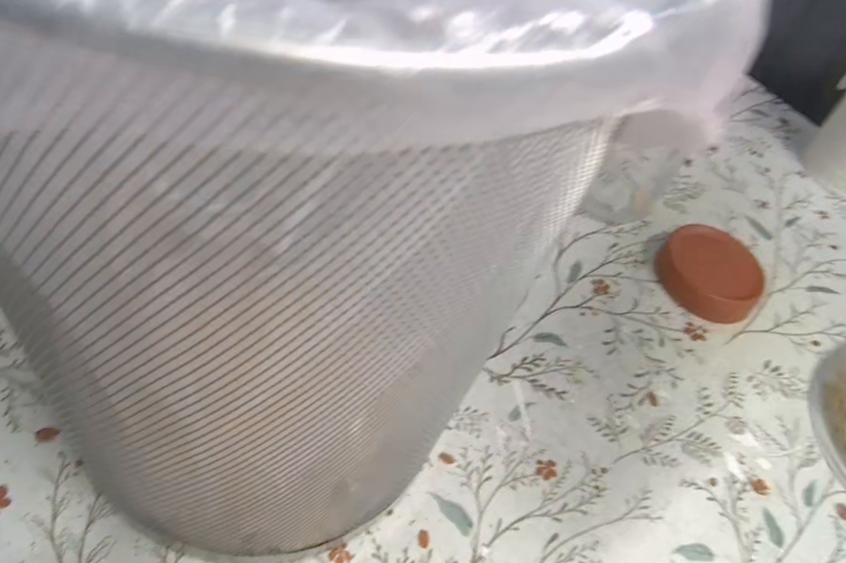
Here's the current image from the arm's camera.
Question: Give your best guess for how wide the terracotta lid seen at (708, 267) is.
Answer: Somewhere near 3.1in.

